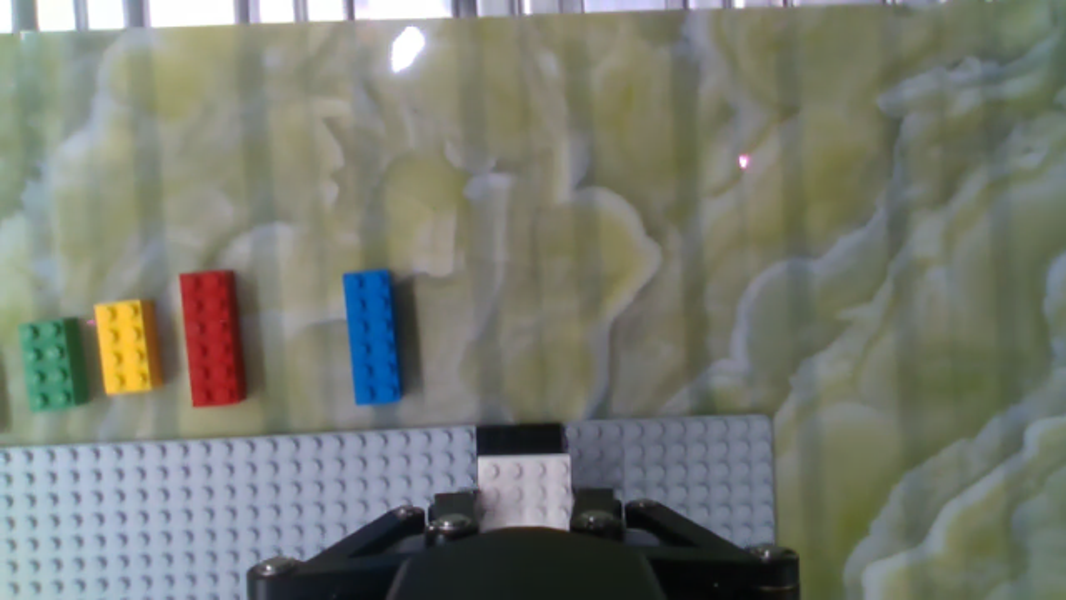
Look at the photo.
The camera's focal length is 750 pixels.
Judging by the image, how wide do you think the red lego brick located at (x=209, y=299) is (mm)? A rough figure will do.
18 mm
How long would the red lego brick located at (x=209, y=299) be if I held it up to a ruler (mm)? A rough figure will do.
47 mm
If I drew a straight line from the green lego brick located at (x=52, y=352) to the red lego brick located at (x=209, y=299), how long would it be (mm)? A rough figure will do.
57 mm
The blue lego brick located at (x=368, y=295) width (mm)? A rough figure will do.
17 mm
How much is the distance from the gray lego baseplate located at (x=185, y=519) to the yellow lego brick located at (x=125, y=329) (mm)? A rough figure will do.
72 mm
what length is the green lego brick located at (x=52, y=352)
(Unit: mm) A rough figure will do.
31 mm
